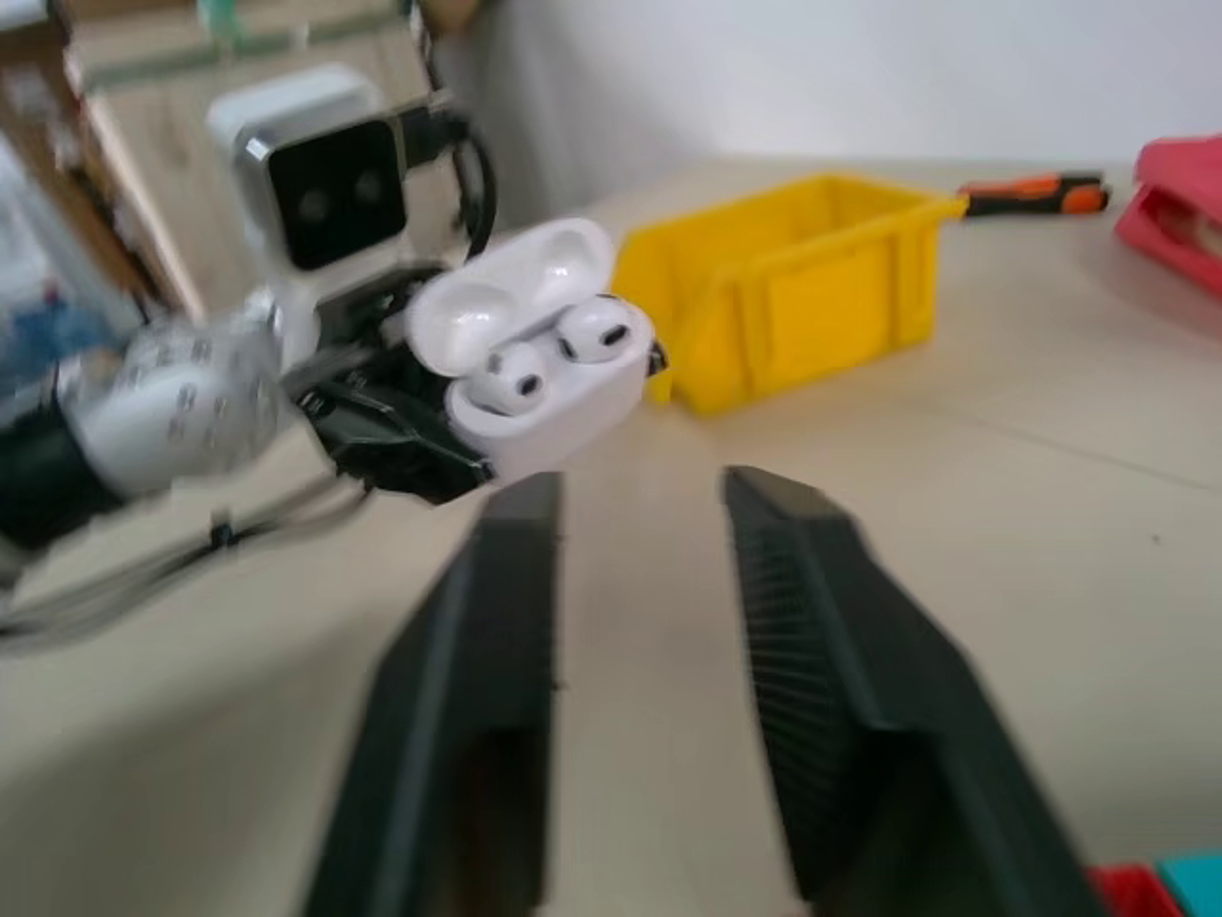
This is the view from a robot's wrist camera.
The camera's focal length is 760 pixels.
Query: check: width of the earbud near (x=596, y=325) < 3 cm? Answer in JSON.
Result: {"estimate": true}
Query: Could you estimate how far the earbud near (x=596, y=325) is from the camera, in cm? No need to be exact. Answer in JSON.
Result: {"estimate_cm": 18}
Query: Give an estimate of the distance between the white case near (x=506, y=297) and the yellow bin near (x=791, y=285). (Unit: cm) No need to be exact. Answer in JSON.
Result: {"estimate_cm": 24}
